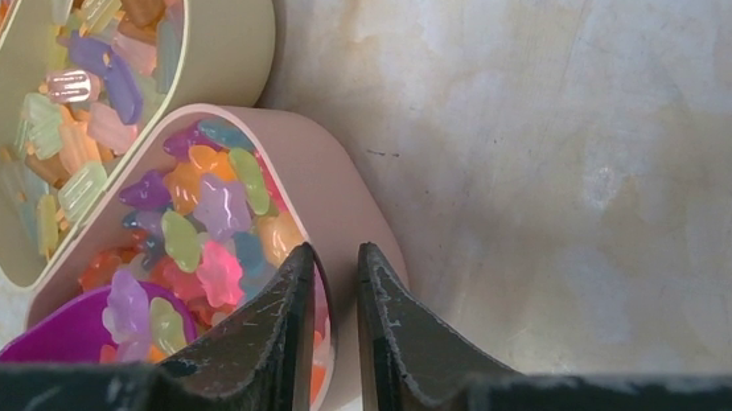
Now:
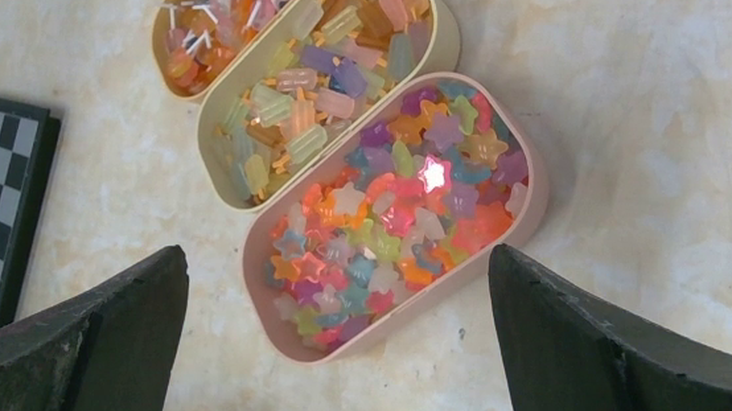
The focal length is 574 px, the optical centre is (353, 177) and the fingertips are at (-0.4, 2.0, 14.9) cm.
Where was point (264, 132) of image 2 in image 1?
[46, 166]
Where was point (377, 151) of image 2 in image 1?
[157, 218]
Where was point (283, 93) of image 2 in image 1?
[61, 105]
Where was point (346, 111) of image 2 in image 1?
[124, 143]
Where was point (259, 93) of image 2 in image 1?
[33, 106]
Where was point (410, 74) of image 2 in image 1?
[165, 102]
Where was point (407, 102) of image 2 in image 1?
[173, 146]
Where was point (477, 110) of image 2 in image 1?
[261, 173]
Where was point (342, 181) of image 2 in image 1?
[134, 249]
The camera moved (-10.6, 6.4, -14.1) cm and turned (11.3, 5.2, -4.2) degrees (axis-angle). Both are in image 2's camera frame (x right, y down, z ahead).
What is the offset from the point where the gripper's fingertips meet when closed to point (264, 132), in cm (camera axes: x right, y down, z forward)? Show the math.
Match in image 1: (46, 166)
Lens distortion: small
Without the rotation = (46, 166) rotated by (-11.3, -5.2, 4.2) degrees = (-32, 257)
Parallax in x = -32 - 264 = -296 px
Pixels from centre = -32 - 353 = -385 px
Depth = (focal length × move right - pixels from centre × move ahead) / parallax = (574 × (-10.6) - (-385) × (-14.1)) / (-296) = (-6084.4 - 5428.5) / (-296) = -11512.9 / (-296) = 38.9 cm
Right of the camera = (x - centre x) × depth / focal length = (264 - 353) × 38.9 / 574 = -6.0 cm
Down from the camera = (y - centre y) × depth / focal length = (132 - 177) × 38.9 / 574 = -3.0 cm
Offset = (right, down, depth) - fingertips = (-6.0, -3.0, 38.9) - (-0.4, 2.0, 14.9) = (-5.6, -5.0, 24.0) cm
Would closing now pinch that exact spot? no
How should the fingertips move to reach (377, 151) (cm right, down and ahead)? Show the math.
Match in image 1: (157, 218)
Lens distortion: small
Without the rotation = (157, 218) rotated by (-11.3, -5.2, 4.2) degrees = (82, 321)
Parallax in x = 82 - 377 = -295 px
Pixels from centre = 82 - 353 = -271 px
Depth = (focal length × move right - pixels from centre × move ahead) / parallax = (574 × (-10.6) - (-271) × (-14.1)) / (-295) = (-6084.4 - 3821.1) / (-295) = -9905.5 / (-295) = 33.6 cm
Right of the camera = (x - centre x) × depth / focal length = (377 - 353) × 33.6 / 574 = 1.4 cm
Down from the camera = (y - centre y) × depth / focal length = (151 - 177) × 33.6 / 574 = -1.5 cm
Offset = (right, down, depth) - fingertips = (1.4, -1.5, 33.6) - (-0.4, 2.0, 14.9) = (1.8, -3.5, 18.7) cm
Would closing now pinch that exact spot? no
